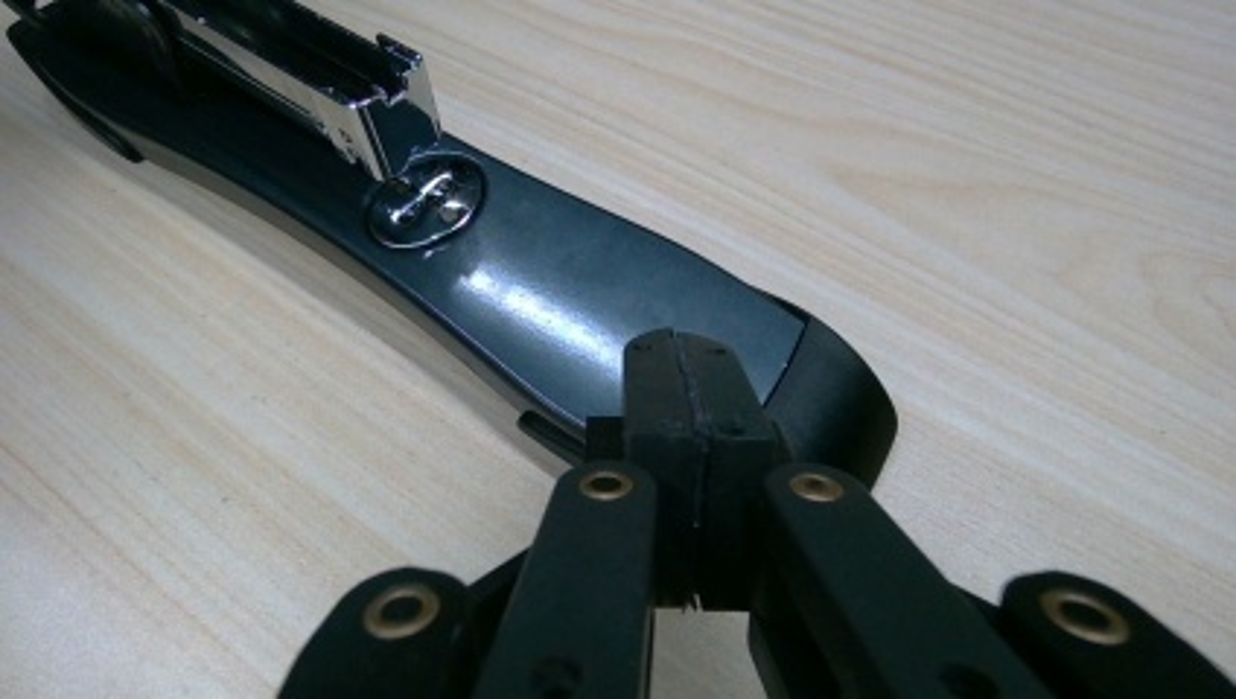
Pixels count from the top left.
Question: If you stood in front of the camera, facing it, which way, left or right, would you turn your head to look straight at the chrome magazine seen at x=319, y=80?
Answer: right

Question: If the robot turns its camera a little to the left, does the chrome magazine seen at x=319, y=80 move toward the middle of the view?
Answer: yes

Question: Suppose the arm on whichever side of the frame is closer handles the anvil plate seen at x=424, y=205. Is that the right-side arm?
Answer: no

